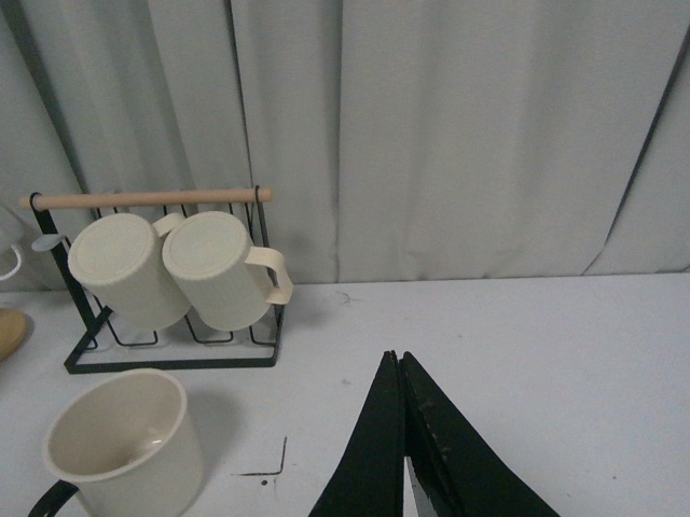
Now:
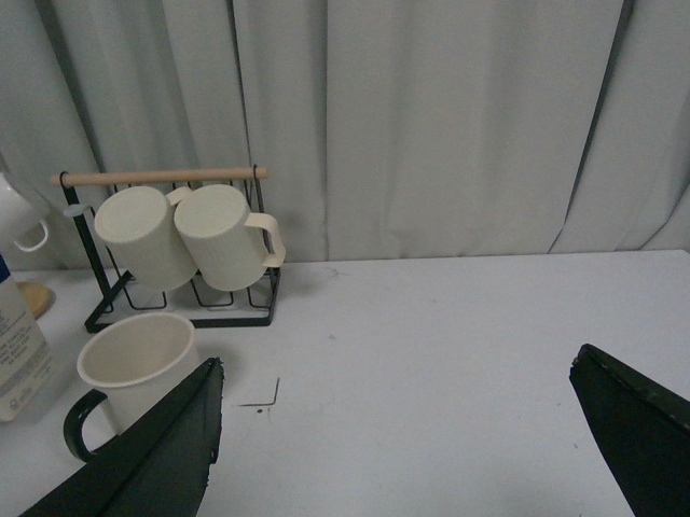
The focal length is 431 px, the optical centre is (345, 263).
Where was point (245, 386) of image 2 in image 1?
[247, 447]
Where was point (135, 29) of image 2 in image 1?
[113, 25]
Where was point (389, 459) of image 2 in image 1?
out of view
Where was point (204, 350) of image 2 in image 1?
[201, 398]
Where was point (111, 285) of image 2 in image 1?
[95, 316]
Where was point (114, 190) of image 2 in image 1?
[96, 212]
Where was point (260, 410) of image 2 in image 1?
[264, 482]
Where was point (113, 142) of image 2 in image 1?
[94, 155]
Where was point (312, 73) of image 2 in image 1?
[324, 78]
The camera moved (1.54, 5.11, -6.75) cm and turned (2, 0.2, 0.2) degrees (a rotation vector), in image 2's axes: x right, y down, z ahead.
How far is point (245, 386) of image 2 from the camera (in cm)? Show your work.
Match in image 1: (247, 447)
Lens distortion: small
With the camera's turn undone = (247, 447) rotated by (-2, -0.2, -0.2) degrees = (245, 466)
Parallax in y = 466 - 386 = 80 px
Pixels from centre = 466 - 263 = 203 px
Depth = (focal length * move down - pixels from centre * move ahead) / parallax = (431 * 5.11 - 203 * (-6.75)) / 80 = (2202.41 - (-1370.25)) / 80 = 3572.66 / 80 = 44.7 cm
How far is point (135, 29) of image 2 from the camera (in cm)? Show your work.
Match in image 1: (113, 25)
Lens distortion: small
With the camera's turn undone = (113, 25) rotated by (-2, -0.2, -0.2) degrees = (115, 45)
Parallax in x = 115 - 135 = -20 px
Pixels from centre = 115 - 345 = -230 px
Depth = (focal length * move right - pixels from centre * move ahead) / parallax = (431 * 1.54 - (-230) * (-6.75)) / (-20) = (663.74 - 1552.5) / (-20) = -888.76 / (-20) = 44.4 cm
